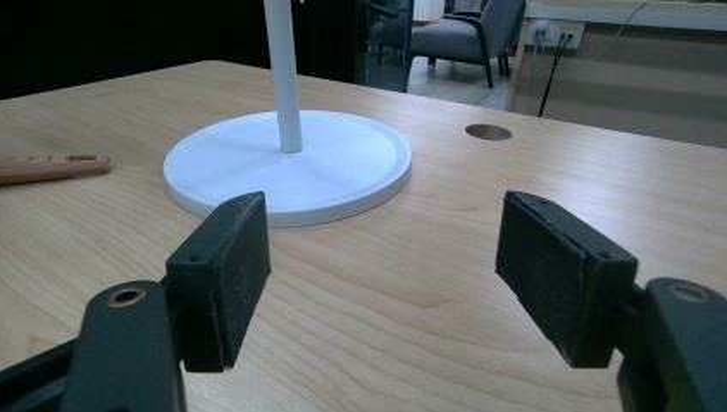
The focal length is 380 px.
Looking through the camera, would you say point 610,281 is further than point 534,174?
No

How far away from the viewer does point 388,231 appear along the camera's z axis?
0.808 ft

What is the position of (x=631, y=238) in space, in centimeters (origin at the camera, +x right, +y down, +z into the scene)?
(17.7, 2.2, 24.6)

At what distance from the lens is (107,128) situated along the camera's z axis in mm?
396

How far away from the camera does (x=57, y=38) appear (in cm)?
100.0

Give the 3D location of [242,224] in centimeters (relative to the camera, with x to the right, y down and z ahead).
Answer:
(-2.8, 0.4, 8.5)

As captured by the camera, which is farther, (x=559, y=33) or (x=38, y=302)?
(x=559, y=33)

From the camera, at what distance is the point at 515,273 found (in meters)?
0.10

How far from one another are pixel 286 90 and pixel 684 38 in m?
1.40

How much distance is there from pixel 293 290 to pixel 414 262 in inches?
2.82

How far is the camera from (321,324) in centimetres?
18.0

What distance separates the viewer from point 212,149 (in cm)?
32.7

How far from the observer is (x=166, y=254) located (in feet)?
0.73

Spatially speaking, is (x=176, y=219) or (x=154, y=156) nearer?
(x=176, y=219)

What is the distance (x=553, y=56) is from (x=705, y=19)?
1.288ft

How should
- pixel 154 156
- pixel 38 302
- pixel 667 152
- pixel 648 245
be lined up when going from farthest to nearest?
pixel 667 152 → pixel 154 156 → pixel 648 245 → pixel 38 302

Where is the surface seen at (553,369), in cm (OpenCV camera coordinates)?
(8.3, 7.1, 16.2)

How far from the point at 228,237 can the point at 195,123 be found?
380mm

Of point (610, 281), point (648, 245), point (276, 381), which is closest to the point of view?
point (610, 281)

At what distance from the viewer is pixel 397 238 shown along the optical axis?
24.0 cm

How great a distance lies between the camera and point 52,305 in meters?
0.19

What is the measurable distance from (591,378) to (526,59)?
1449 millimetres

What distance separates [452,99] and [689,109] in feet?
5.87
